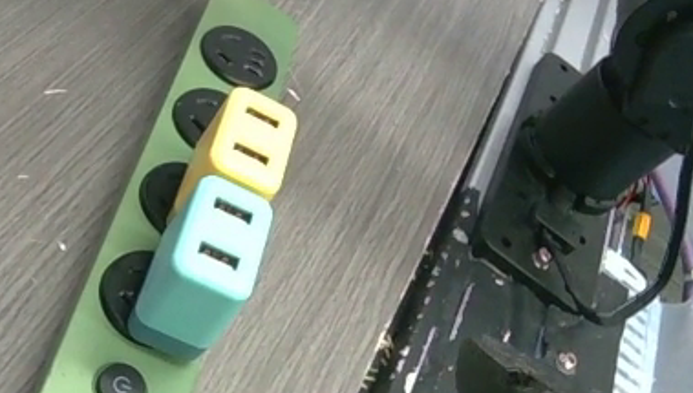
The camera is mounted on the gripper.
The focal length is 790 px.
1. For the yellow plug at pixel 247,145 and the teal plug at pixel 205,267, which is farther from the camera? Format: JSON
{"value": "yellow plug"}
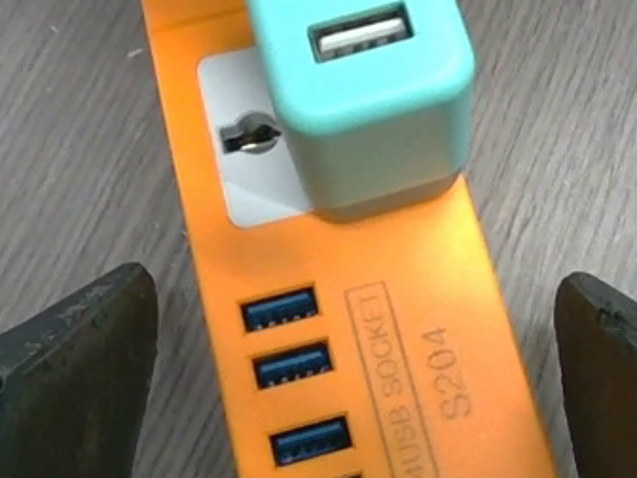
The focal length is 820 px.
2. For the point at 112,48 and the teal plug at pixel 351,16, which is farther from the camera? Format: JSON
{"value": "point at 112,48"}
